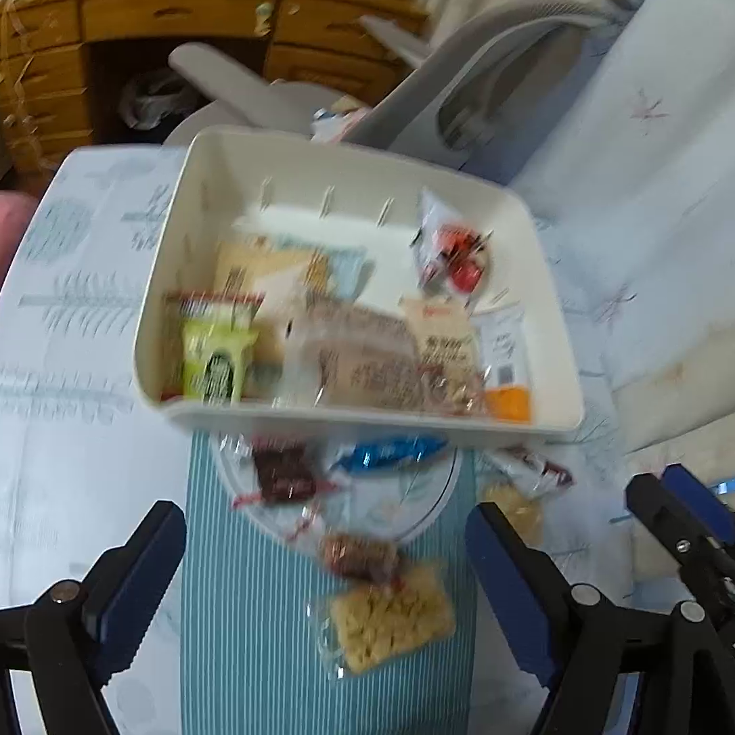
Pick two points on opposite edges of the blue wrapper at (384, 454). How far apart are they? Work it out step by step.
Physical size ~ 7.7 cm
Edge pixels: (337, 461), (444, 447)
Apparent size = sqrt((444 - 337)**2 + (461 - 447)**2) = 108 px
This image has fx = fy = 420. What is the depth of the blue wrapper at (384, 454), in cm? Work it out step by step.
Distance from the camera = focal length * physical size / apparent size = 420 * 7.7 / 108 = 29.9 cm
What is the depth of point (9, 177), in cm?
102.4
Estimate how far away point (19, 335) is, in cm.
29.0
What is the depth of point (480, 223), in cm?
39.3
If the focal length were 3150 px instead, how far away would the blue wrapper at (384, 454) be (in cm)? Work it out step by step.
Distance from the camera = focal length * physical size / apparent size = 3150 * 7.7 / 108 = 224.6 cm
